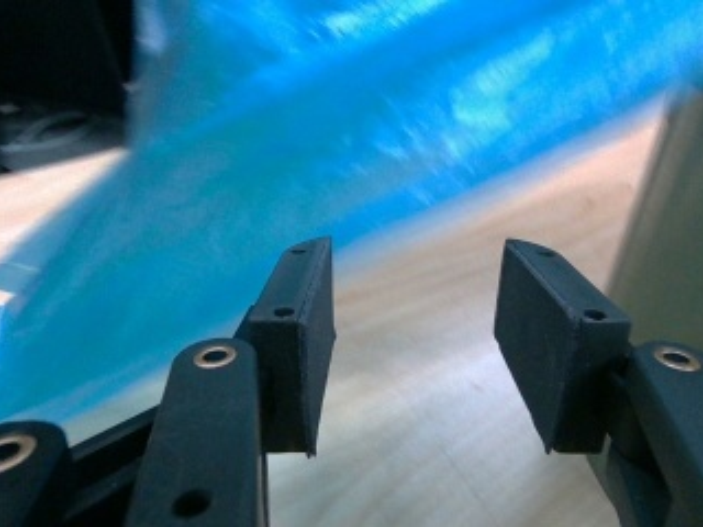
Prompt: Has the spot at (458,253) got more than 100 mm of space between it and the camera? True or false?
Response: True

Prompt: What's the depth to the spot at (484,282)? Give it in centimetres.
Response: The camera is 29.1 cm from the spot at (484,282).

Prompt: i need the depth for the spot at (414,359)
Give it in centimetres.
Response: It's 25.1 cm away.

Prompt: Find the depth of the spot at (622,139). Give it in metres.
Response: 0.418 m.

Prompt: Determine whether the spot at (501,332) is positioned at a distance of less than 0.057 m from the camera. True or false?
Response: False

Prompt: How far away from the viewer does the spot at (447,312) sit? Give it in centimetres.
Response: Its depth is about 27.3 cm.

